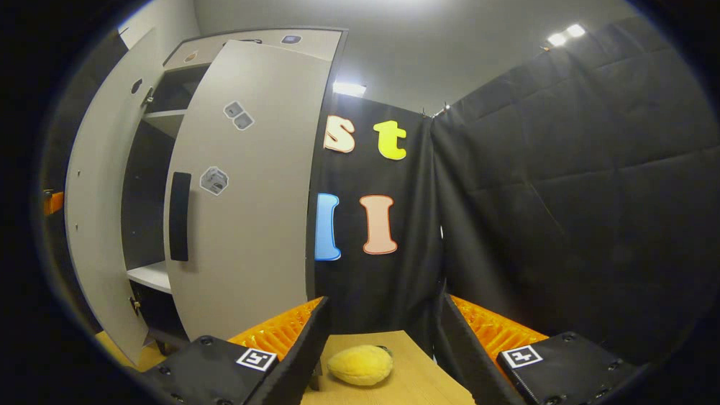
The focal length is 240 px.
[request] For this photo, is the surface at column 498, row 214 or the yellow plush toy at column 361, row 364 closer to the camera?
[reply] the yellow plush toy at column 361, row 364
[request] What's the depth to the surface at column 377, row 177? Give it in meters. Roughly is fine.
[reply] 1.12 m
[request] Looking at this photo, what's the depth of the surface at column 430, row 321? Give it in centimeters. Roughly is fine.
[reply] 101 cm
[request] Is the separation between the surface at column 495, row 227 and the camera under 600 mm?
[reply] no
